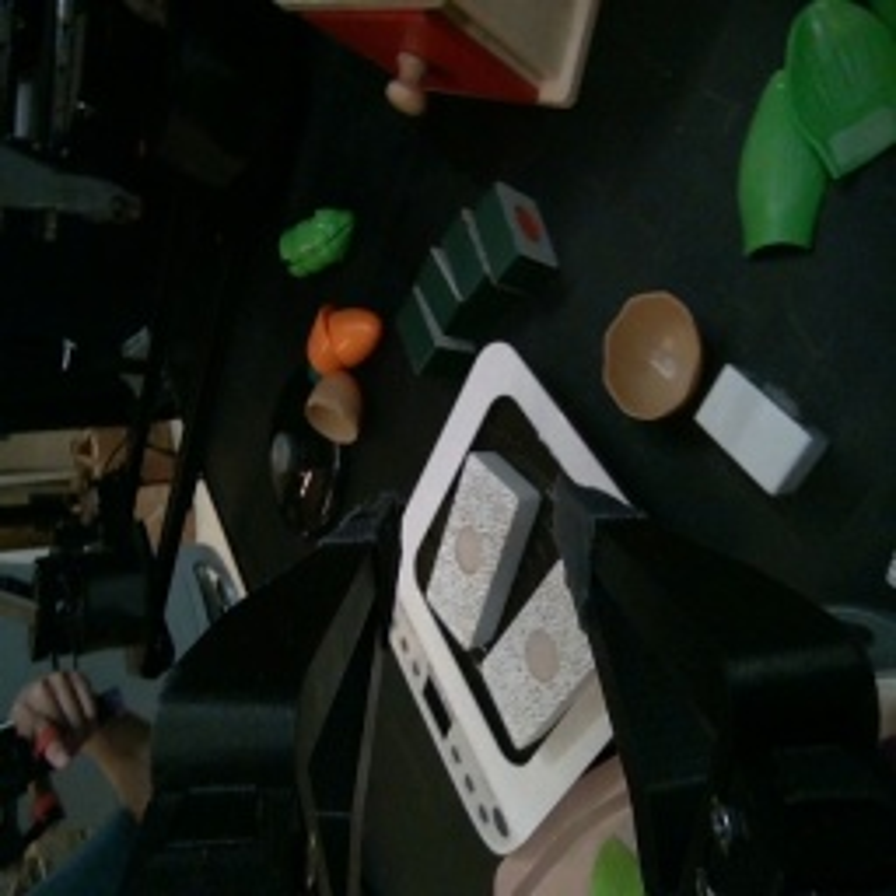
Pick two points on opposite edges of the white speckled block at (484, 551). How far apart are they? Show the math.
Actual size ≈ 4.2 cm
Edges: (441, 538), (515, 561)
Size in pixels = sqrt((515 - 441)^2 + (561 - 538)^2) = 77 px
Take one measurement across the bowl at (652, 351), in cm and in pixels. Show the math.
Actual size ≈ 4.2 cm
Edges: (607, 355), (701, 355)
Size in pixels = 701 - 607 = 94 px
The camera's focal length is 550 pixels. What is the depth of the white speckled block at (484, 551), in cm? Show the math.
Distance = focal length * actual size / size in pixels = 550 * 4.2 / 77 = 30.0 cm
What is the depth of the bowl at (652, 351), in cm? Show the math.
Distance = focal length * actual size / size in pixels = 550 * 4.2 / 94 = 24.6 cm
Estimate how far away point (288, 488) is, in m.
0.485
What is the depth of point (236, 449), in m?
0.597
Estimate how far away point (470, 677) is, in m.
0.316
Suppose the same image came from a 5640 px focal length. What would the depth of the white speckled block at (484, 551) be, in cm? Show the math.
Distance = focal length * actual size / size in pixels = 5640 * 4.2 / 77 = 307.6 cm
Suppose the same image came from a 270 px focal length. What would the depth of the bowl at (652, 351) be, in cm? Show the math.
Distance = focal length * actual size / size in pixels = 270 * 4.2 / 94 = 12.1 cm
